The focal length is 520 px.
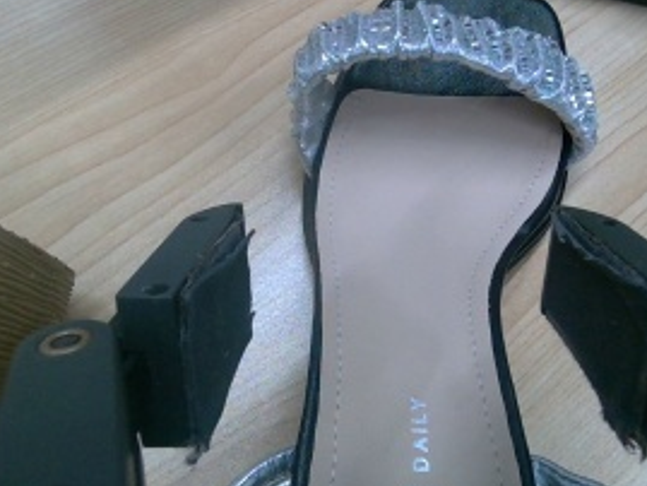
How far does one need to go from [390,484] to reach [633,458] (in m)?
0.089

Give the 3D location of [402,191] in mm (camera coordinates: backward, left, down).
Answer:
(-156, -24, -16)

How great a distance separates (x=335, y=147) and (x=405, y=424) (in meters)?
0.087

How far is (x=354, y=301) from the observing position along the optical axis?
0.134 metres

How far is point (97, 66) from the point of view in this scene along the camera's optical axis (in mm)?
200

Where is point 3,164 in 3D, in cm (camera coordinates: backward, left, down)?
(-18.4, 10.7, -2.6)

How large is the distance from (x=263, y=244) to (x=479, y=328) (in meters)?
0.076

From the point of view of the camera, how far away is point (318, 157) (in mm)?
163

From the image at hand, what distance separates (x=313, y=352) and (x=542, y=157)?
3.82 inches

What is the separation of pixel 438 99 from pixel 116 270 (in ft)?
0.387

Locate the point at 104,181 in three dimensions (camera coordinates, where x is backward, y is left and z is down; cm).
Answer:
(-18.1, 7.3, -2.1)

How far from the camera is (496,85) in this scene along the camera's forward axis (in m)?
0.170

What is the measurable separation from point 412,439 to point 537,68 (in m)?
0.111

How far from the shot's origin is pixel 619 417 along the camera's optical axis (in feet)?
0.260

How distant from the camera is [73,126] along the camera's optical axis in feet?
0.622

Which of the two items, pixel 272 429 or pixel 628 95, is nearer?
pixel 272 429

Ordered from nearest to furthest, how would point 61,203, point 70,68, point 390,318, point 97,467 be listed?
1. point 97,467
2. point 390,318
3. point 61,203
4. point 70,68

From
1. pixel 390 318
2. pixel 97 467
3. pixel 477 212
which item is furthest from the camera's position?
pixel 477 212

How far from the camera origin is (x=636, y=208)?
17.7 cm

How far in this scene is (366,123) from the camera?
16.8 centimetres

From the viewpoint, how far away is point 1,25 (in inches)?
8.12

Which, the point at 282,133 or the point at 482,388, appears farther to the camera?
the point at 282,133

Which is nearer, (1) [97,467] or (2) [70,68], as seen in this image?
(1) [97,467]
